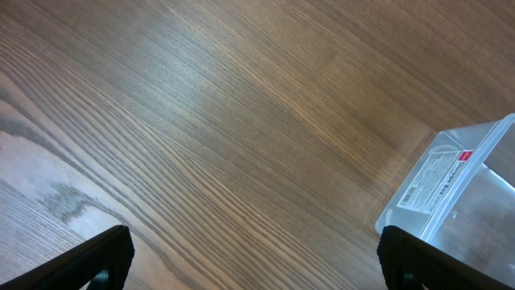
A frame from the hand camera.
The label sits 0.264 m from the gripper's fingertips.
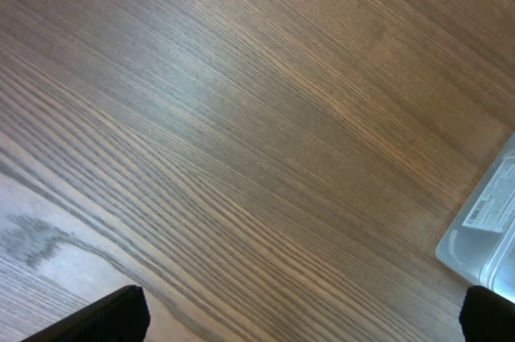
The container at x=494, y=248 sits 0.205 m from the gripper's fingertips.
